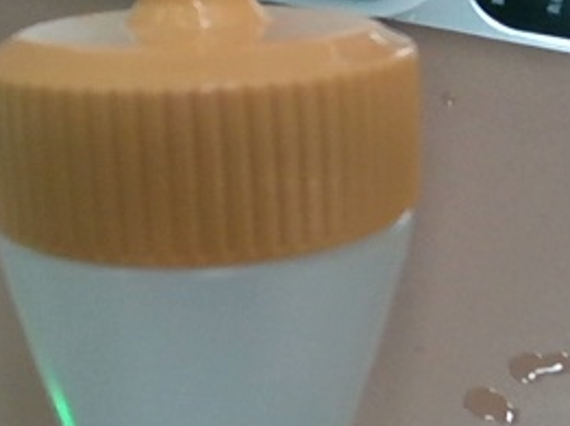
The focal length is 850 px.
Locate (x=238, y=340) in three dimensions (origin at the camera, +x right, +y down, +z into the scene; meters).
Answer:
(-0.005, 0.013, 0.087)

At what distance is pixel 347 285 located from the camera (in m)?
0.205

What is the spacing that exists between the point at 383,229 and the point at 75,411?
0.150 m

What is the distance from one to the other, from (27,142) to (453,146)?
192 mm

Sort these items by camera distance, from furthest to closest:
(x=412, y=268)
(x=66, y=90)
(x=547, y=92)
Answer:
(x=412, y=268) → (x=547, y=92) → (x=66, y=90)

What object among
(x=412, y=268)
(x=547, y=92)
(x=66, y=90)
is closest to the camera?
(x=66, y=90)

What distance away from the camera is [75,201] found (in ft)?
0.261

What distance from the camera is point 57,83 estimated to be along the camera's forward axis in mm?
77

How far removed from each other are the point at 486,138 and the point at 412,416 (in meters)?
0.107

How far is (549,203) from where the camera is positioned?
0.256m

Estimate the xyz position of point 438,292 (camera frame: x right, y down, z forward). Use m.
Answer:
(0.051, 0.026, 0.277)

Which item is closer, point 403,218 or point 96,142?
point 96,142

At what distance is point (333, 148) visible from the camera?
3.28 inches

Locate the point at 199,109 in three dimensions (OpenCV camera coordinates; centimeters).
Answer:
(-0.8, -0.9, 7.6)

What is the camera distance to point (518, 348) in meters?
0.278

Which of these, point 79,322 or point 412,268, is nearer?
point 79,322

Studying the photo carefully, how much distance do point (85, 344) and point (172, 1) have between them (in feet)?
0.122

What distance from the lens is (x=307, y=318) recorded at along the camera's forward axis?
0.294ft

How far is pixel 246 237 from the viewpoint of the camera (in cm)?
8.1

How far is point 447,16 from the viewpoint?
22.0cm

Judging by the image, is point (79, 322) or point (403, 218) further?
point (403, 218)

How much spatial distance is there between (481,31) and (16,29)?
15.2 centimetres

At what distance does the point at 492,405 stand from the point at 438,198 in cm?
7.9
